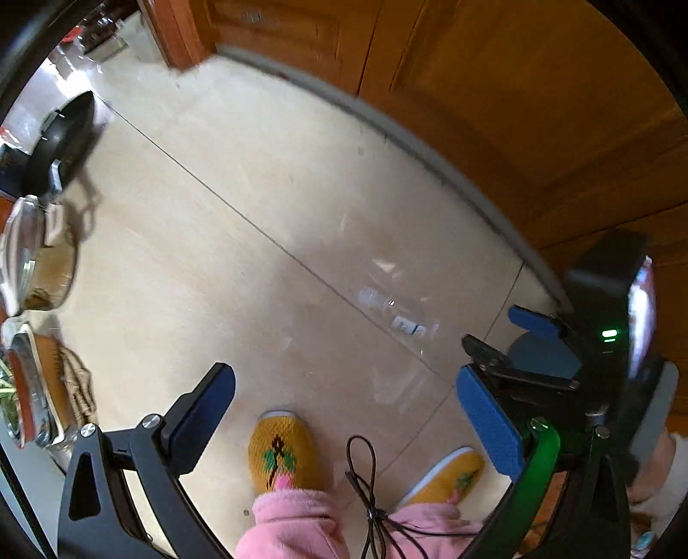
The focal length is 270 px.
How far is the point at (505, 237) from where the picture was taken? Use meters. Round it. 0.43m
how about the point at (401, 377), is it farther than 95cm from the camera no
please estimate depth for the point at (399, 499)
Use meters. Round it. 0.37m
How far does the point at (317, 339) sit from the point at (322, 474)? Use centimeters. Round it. 24cm
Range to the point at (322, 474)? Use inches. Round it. 14in
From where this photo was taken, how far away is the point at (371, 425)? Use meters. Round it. 0.38m
